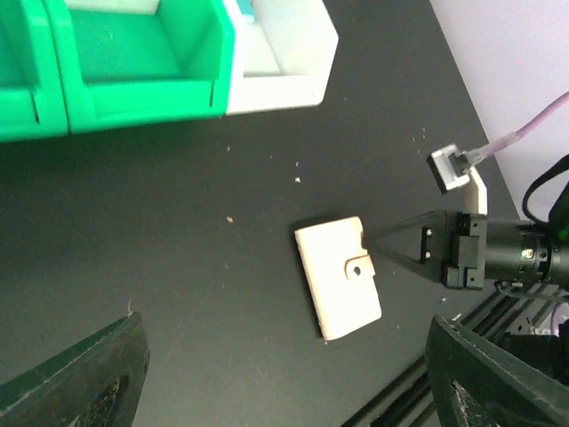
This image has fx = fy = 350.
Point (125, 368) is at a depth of 0.081 metres.
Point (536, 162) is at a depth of 0.679 metres.
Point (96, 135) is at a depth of 0.259 metres.
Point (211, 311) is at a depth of 0.272 metres.
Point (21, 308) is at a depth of 0.207 metres.
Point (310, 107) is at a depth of 0.402 metres.
